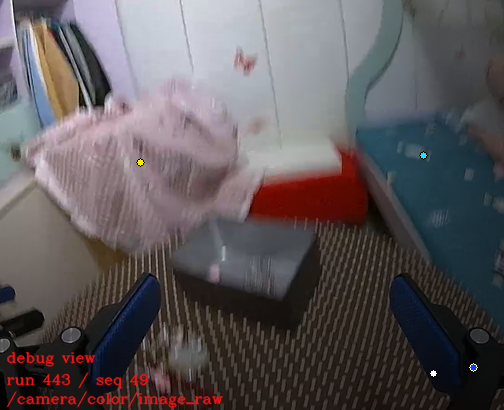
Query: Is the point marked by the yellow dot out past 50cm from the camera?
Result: yes
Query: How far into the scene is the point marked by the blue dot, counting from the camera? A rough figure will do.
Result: about 5cm
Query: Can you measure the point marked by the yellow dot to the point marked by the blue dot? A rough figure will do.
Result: about 91cm
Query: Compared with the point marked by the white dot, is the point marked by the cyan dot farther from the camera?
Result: yes
